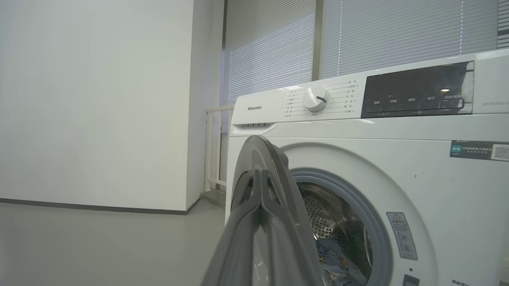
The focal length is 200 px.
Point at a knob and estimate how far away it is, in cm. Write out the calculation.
Pixel: (315, 97)
Edges: (308, 109), (323, 87)
Apparent size = sqrt((323 - 308)^2 + (109 - 87)^2) = 27 px
Physical size: about 5.3 cm
Distance = focal length * physical size / apparent size = 200 * 5.3 / 27 = 39.3 cm
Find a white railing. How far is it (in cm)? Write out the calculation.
Pixel: (209, 180)
Edges: (218, 184), (220, 106)
Apparent size = sqrt((220 - 218)^2 + (184 - 106)^2) = 78 px
Physical size: about 77.7 cm
Distance = focal length * physical size / apparent size = 200 * 77.7 / 78 = 199.2 cm
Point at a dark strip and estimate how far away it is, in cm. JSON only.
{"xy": [113, 209], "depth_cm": 167.8}
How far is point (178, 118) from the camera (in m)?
1.69
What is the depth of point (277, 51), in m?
1.52
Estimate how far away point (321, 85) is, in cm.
41.8
